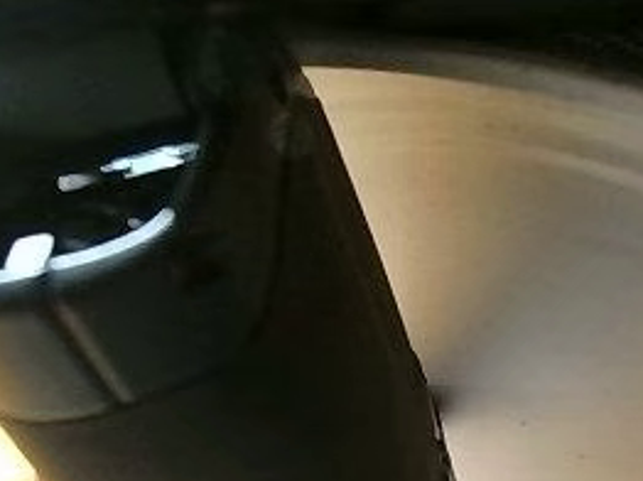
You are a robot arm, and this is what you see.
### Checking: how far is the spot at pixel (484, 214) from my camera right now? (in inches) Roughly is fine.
4

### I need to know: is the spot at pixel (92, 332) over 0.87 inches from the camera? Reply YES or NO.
YES

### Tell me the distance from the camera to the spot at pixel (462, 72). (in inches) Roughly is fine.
3

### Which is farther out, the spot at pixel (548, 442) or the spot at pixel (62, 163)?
spot at pixel (548, 442)

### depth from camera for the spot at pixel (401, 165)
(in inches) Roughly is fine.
3

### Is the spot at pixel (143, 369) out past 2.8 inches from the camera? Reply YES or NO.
NO

